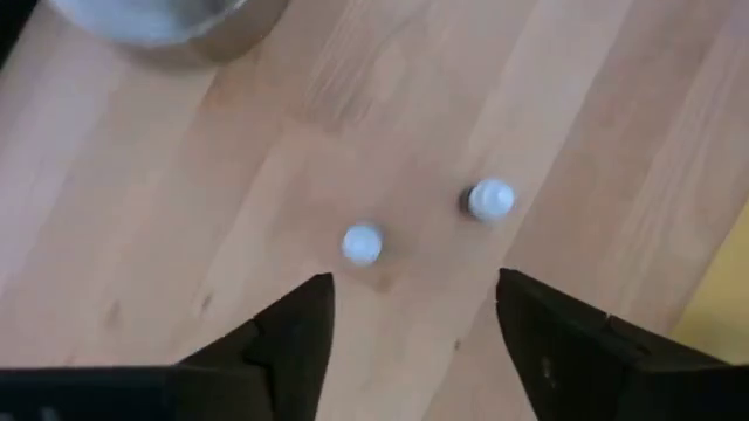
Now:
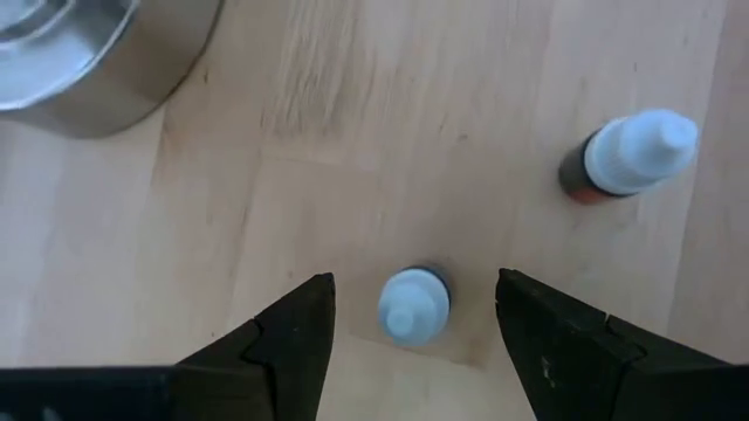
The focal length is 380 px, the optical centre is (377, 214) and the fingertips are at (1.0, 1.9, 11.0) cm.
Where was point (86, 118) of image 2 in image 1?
[159, 63]
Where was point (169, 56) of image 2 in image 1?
[236, 41]
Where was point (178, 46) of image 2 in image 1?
[244, 36]
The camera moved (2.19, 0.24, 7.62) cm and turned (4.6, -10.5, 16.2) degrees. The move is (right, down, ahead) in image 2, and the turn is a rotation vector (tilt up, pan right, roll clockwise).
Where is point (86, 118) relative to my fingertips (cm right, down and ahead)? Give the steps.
In image 1: (159, 63)
Lens distortion: small
Corrected for the turn = (159, 63) rotated by (-4.6, 10.5, -16.2) degrees = (221, 158)
Disparity in x = 221 - 86 = 135 px
Pixels from centre = 221 - 377 = -156 px
Depth = (focal length * move right - pixels from centre * move ahead) / disparity = (380 * 2.19 - (-156) * 7.62) / 135 = (832.2 - (-1188.72)) / 135 = 2020.92 / 135 = 15.0 cm
Right of the camera ~ -11.7 cm
Down from the camera ~ -3.8 cm
Offset = (right, down, depth) - fingertips = (-11.7, -3.8, 15.0) - (1.0, 1.9, 11.0) = (-12.7, -5.7, 4.0) cm
Between the fingers? no
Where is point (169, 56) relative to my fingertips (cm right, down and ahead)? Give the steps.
In image 1: (236, 41)
Lens distortion: small
Corrected for the turn = (236, 41) rotated by (-4.6, 10.5, -16.2) degrees = (279, 117)
Disparity in x = 279 - 169 = 110 px
Pixels from centre = 279 - 377 = -98 px
Depth = (focal length * move right - pixels from centre * move ahead) / disparity = (380 * 2.19 - (-98) * 7.62) / 110 = (832.2 - (-746.76)) / 110 = 1578.96 / 110 = 14.4 cm
Right of the camera ~ -8.0 cm
Down from the camera ~ -6.1 cm
Offset = (right, down, depth) - fingertips = (-8.0, -6.1, 14.4) - (1.0, 1.9, 11.0) = (-9.0, -8.0, 3.4) cm
Between the fingers? no
